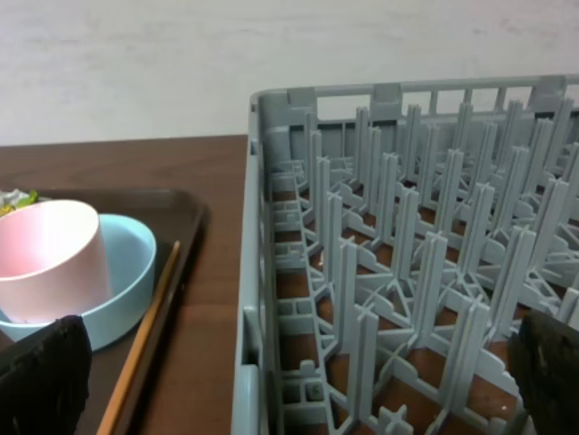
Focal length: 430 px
[INFO] the cup at (35, 256) from gripper fingertips: 0.262m
[INFO] fingertip centering move for the chopstick at (132, 362): 0.103m to the left and 0.140m down
[INFO] gripper tip distance to the light-blue bowl at (112, 319): 0.221m
[INFO] the chopstick at (132, 362) depth value: 0.273m
